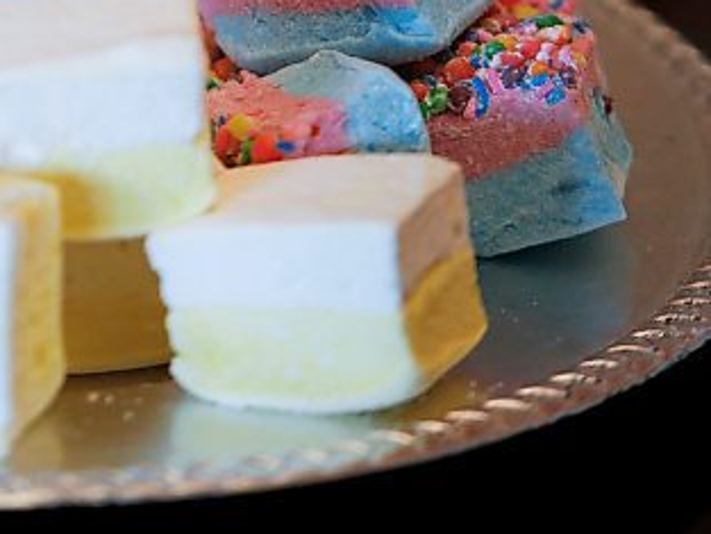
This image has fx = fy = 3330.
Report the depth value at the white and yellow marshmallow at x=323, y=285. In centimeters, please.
about 39.3 centimeters
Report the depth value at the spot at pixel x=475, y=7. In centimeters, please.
about 44.8 centimeters
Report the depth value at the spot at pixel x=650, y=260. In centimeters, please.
about 44.2 centimeters
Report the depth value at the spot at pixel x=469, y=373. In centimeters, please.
about 40.8 centimeters
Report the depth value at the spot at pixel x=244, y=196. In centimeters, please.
about 40.1 centimeters
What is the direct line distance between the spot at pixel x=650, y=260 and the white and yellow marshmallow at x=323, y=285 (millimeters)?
about 67 millimeters
